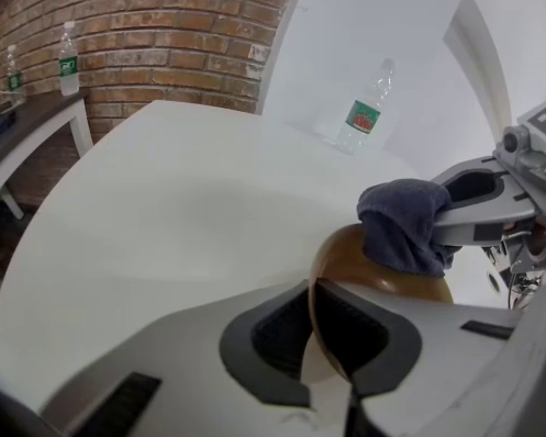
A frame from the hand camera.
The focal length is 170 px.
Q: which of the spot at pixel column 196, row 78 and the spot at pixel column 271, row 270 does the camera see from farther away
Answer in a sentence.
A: The spot at pixel column 196, row 78 is deeper.
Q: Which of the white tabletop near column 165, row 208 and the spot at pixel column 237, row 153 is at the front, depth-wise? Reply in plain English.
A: The white tabletop near column 165, row 208, by the look of it.
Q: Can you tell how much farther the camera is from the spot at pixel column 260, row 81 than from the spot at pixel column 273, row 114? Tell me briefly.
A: Close to 2.7 inches.
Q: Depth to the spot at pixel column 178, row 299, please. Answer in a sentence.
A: The spot at pixel column 178, row 299 sits about 4.3 inches away.
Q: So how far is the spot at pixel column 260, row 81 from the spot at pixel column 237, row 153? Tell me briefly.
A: 15.0 inches
